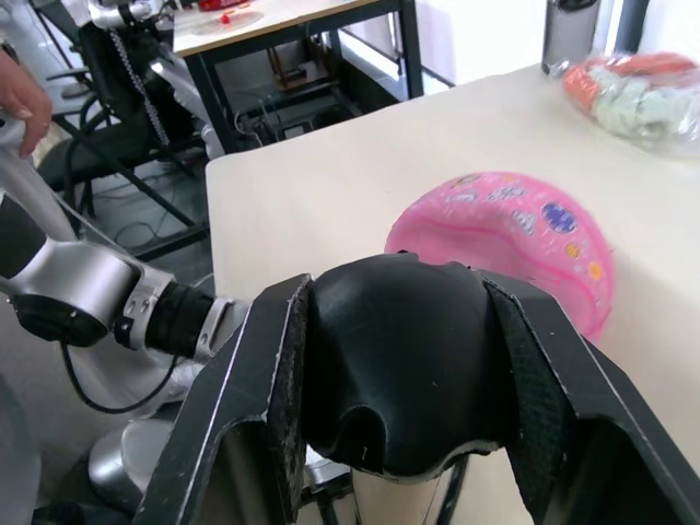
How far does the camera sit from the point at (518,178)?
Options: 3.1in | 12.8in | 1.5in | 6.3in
12.8in
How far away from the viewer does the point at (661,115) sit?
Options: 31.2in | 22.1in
22.1in
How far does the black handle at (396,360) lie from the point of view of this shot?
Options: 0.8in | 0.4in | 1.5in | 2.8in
2.8in
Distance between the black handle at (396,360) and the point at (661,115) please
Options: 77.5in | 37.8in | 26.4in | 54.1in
26.4in
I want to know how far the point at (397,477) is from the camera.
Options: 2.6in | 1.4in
2.6in
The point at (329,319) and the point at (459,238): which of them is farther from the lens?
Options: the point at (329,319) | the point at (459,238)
the point at (459,238)
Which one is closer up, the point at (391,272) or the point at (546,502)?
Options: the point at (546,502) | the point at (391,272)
the point at (546,502)
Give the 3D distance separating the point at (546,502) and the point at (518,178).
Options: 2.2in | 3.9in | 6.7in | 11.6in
11.6in
